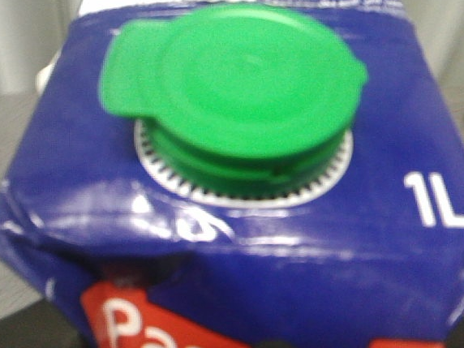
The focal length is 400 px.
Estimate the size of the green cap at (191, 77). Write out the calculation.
Physical span ≈ 4.1 cm
Edge pixels: (110, 47), (343, 134)
Apparent span = √((343 - 110)² + (134 - 47)²) = 249 px
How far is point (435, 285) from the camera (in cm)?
5.4
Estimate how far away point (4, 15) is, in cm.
48.0
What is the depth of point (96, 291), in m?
0.060
